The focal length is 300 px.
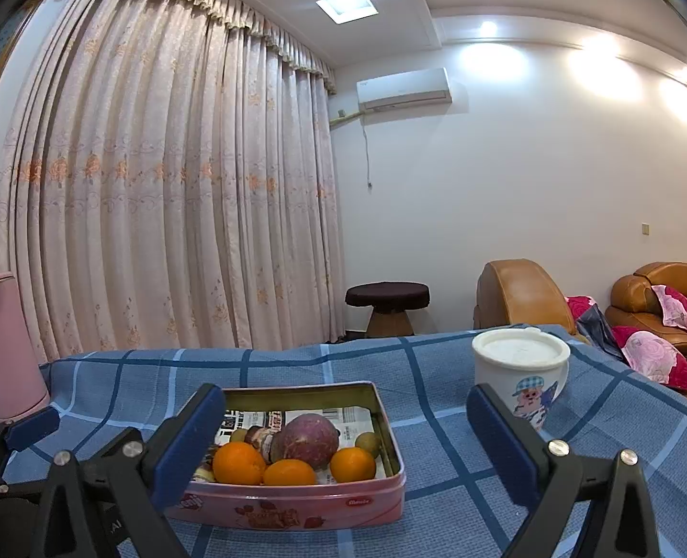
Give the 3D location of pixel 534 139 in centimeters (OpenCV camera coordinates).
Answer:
(155.1, -118.0, 182.8)

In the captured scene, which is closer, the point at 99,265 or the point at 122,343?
the point at 99,265

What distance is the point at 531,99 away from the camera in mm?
1760

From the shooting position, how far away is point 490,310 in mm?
1353

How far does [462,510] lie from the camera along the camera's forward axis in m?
0.151

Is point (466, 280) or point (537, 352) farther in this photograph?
point (466, 280)

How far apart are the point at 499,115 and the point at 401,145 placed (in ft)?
2.985

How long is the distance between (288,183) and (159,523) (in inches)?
83.62

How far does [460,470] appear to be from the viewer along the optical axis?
195 millimetres

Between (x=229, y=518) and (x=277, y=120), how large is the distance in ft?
6.996

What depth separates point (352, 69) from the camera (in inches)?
93.02

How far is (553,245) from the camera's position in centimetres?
192.4

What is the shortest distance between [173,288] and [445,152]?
2194mm

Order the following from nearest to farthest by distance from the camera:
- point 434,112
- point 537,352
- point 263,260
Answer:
1. point 537,352
2. point 263,260
3. point 434,112

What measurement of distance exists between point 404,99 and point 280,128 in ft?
3.594

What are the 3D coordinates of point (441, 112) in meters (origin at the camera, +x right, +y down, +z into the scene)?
(0.822, -1.438, 2.116)

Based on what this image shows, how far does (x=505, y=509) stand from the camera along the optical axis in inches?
5.47

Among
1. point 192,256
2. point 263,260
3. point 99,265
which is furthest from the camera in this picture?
point 263,260

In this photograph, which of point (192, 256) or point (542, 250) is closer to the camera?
point (192, 256)

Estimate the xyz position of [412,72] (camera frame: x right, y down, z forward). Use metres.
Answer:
(0.582, -1.792, 2.012)

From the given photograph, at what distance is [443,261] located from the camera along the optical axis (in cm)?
235.6

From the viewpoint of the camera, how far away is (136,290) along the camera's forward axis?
3.373 feet

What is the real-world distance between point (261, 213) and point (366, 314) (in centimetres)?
136.4
